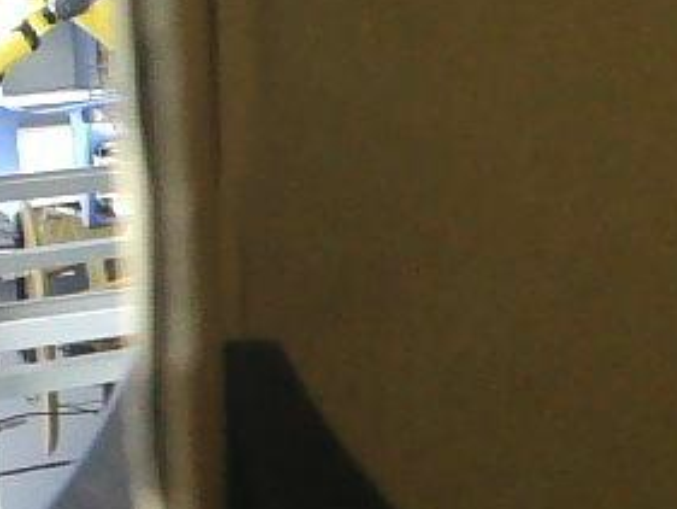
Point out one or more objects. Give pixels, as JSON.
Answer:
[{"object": "board", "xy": [596, 80]}]

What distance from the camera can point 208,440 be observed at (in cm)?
10.2

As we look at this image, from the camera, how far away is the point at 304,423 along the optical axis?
0.100 metres

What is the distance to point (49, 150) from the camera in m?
4.794

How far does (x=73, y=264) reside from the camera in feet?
10.707

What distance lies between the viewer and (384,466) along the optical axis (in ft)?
0.606

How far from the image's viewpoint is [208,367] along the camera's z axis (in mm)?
109

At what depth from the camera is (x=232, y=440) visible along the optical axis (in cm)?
10.0
